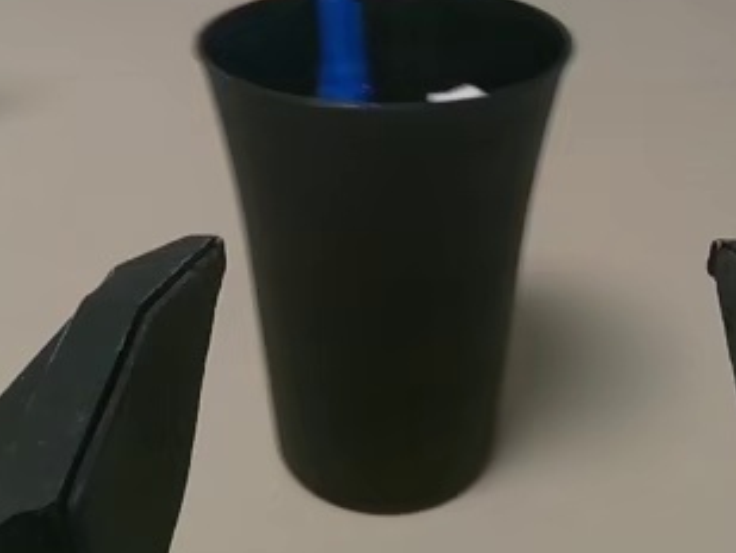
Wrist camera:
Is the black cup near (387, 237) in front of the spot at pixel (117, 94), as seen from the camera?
yes
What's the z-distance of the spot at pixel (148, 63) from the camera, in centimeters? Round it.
I'd estimate 51 centimeters.
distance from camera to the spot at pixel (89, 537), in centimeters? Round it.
8 centimeters from the camera.
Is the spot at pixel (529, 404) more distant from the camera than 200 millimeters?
yes
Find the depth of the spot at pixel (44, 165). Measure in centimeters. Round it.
That's 41 centimeters.
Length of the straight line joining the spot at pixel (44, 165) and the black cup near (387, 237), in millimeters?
~264 millimeters
